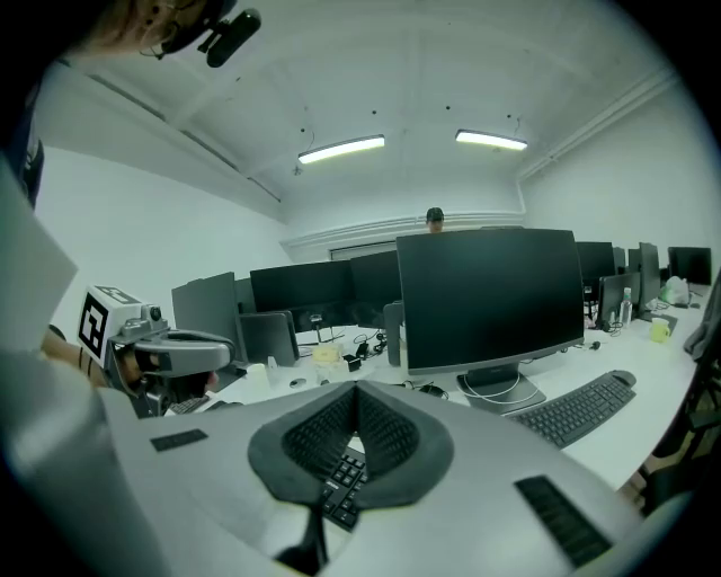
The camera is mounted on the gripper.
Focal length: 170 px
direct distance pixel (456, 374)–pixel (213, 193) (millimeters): 3020
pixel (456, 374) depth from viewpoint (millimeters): 492
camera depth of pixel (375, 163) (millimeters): 2684
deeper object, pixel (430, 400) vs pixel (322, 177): pixel (322, 177)
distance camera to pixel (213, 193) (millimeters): 1649
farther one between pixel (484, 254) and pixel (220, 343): pixel (484, 254)
